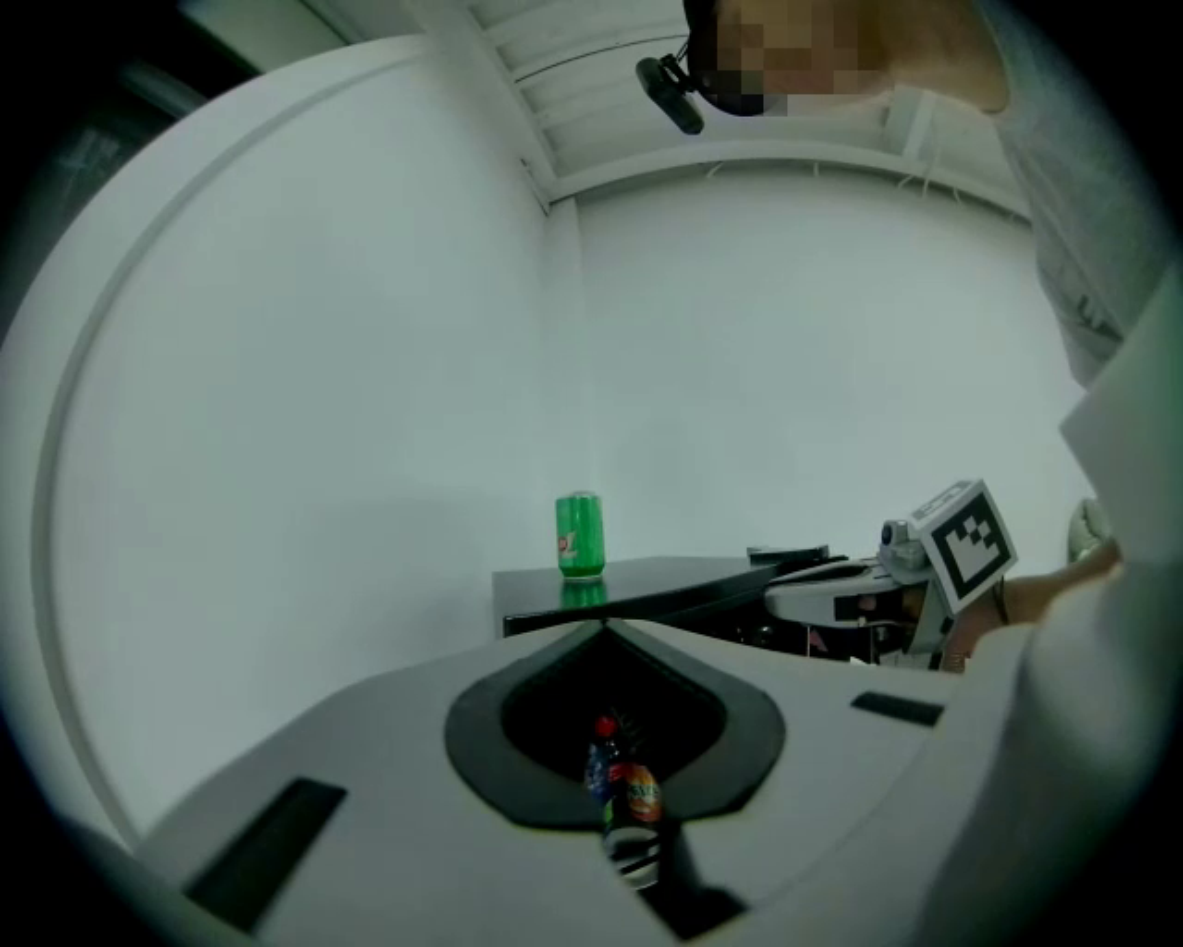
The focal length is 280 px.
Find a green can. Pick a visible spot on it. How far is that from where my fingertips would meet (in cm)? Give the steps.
Where the fingertips would meet: at (612, 602), depth ≈ 11.0 cm
Green can: at (579, 537), depth ≈ 34.8 cm
Forward = object depth - fingertip depth = 34.8 - 11.0 = 23.8 cm
Right of the fingertips ≈ -2.6 cm
Down from the fingertips ≈ 2.6 cm
Straight-line distance = √(forward² + right² + down²) = √(23.8² + (-2.6)² + 2.6²) = 24.1 cm
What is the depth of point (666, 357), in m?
0.841
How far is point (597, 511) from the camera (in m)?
0.367
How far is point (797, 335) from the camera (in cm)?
74.0
